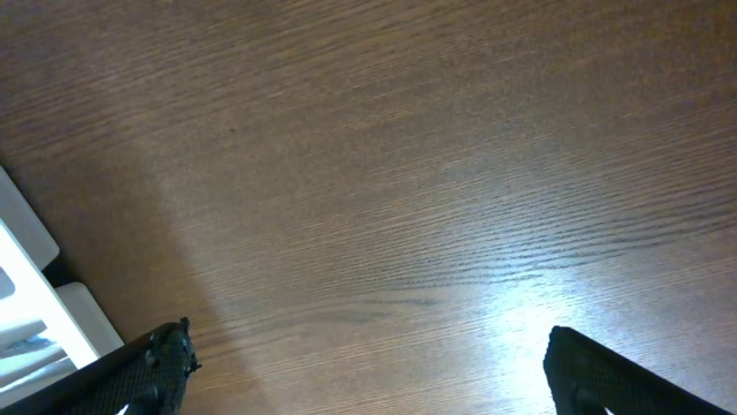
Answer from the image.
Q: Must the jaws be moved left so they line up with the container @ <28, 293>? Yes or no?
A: Yes
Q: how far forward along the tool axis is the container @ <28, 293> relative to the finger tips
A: About 10.3 cm.
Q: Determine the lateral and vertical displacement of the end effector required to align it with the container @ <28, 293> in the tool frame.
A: 19.8 cm to the left, 6.5 cm down.
